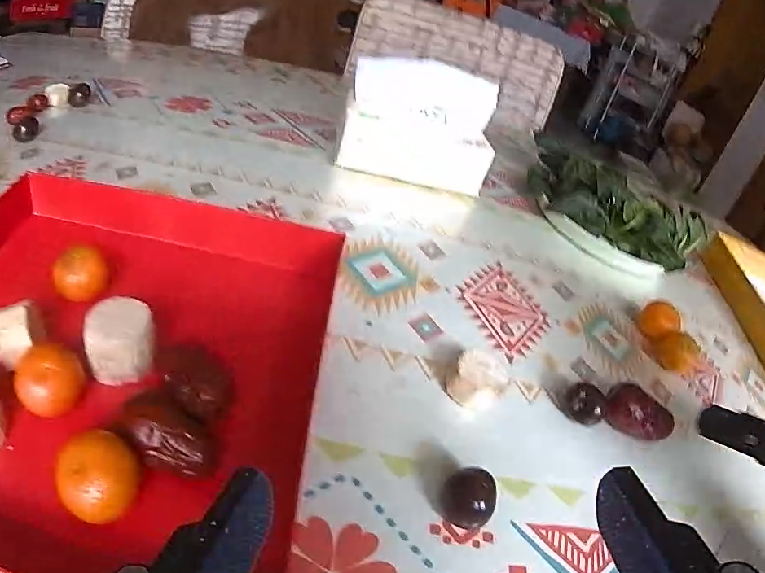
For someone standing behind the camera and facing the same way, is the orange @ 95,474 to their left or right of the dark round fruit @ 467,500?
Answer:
left
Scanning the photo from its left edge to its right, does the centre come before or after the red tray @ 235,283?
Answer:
after
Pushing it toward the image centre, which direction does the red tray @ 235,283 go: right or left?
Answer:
right
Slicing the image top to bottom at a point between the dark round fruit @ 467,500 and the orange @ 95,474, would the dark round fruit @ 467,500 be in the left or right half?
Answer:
right
